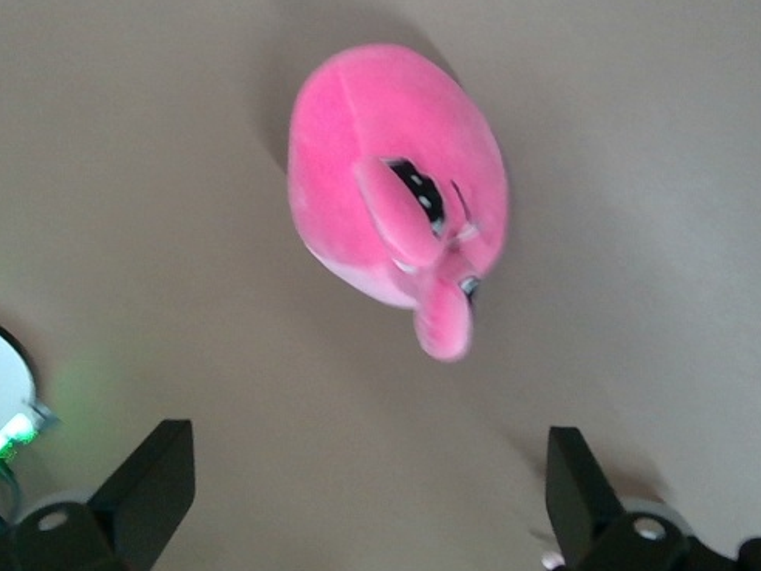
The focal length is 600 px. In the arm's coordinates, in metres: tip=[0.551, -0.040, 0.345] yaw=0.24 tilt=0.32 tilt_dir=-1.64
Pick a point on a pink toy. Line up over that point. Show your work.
Pink toy: pixel (396, 214)
Going straight down, the gripper lands at: (415, 245)
Error right in the image ≈ -0.010 m
Error up in the image ≈ 0.016 m
Image right, in the arm's axes = (cos(yaw), sin(yaw)) = (cos(0.24), sin(0.24)) = (0.971, 0.238)
Image up, in the arm's axes = (-sin(yaw), cos(yaw)) = (-0.238, 0.971)
Move = error right * image right + error up * image up = -0.010 * (0.971, 0.238) + 0.016 * (-0.238, 0.971) = (-0.014, 0.013) m
Goal = tip + move = (0.551, -0.040) + (-0.014, 0.013) = (0.537, -0.027) m
Length of the move = sqrt((-0.014)^2 + 0.013^2) = 0.019 m
Lined up before moving (within 0.02 m)? 0.019 < 0.02, so yes
